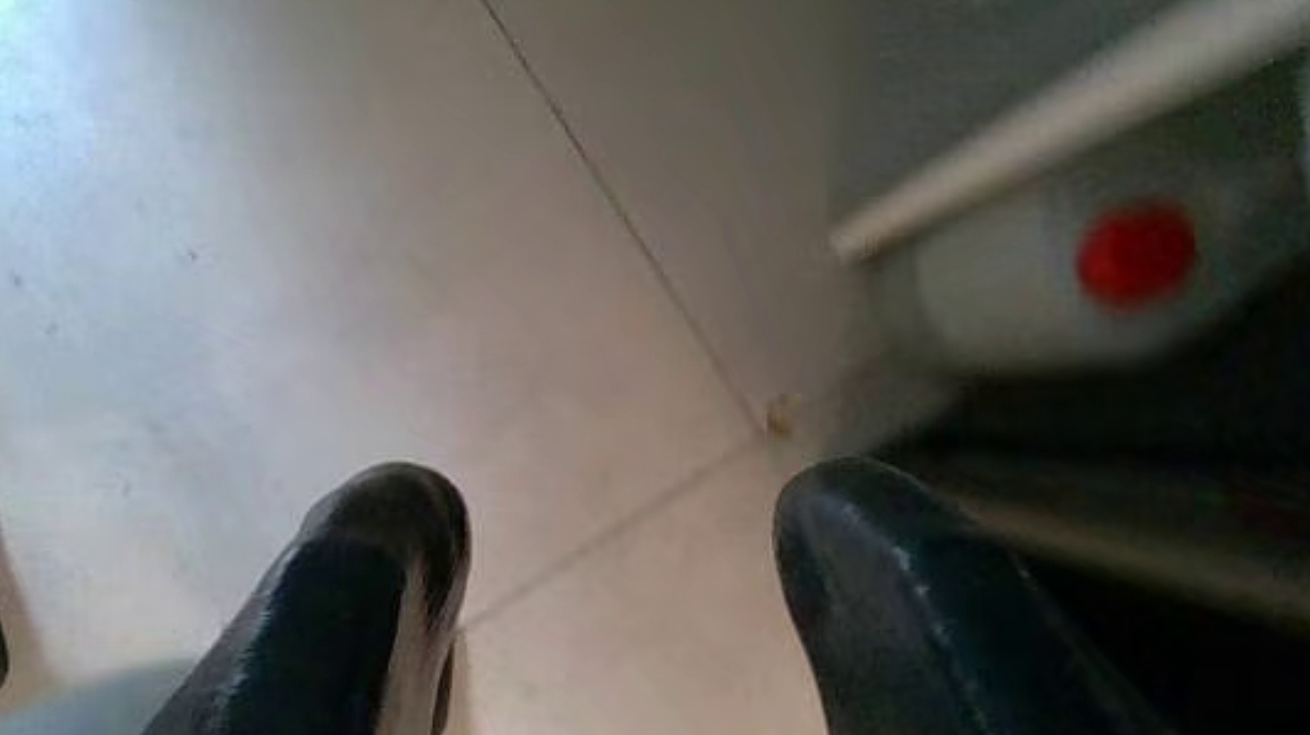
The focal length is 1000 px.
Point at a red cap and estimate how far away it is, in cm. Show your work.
Pixel: (1107, 259)
Opposite edges: (1136, 205), (1136, 306)
Size in pixels = 306 − 205 = 101 px
Real size ≈ 4.6 cm
Distance from the camera = focal length × real size / size in pixels = 1000 × 4.6 / 101 = 45.5 cm
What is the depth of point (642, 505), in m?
0.683
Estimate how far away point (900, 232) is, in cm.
63.3
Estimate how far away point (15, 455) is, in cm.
64.5
